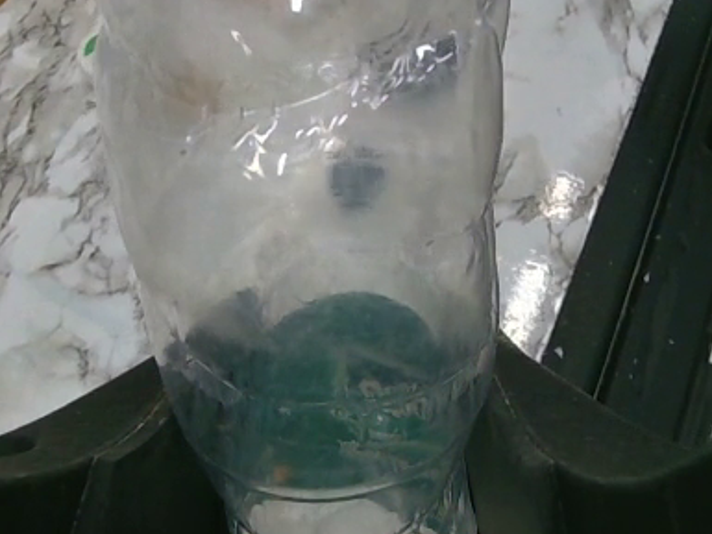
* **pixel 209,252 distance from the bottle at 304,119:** 1.8 cm.
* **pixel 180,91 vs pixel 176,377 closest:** Pixel 180,91.
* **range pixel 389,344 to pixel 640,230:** 36.3 cm.
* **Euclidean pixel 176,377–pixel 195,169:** 3.3 cm.
